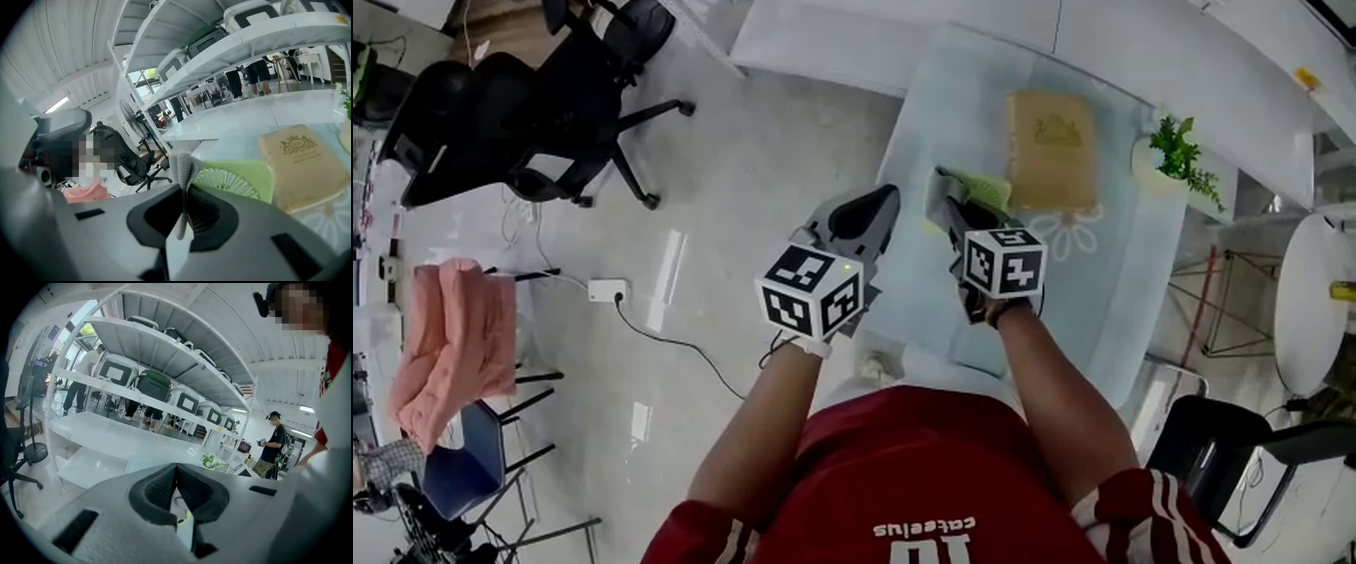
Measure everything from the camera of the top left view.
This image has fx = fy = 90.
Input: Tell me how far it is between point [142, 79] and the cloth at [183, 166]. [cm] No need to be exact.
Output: ~547 centimetres
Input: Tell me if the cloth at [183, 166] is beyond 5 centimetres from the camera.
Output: Yep.
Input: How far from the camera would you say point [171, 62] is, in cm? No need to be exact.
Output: 55 centimetres, roughly.
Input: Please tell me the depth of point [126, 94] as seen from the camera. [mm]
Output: Its depth is about 3514 millimetres.
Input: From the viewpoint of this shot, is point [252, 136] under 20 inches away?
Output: Yep.
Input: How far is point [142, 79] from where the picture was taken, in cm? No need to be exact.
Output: 412 centimetres, roughly.
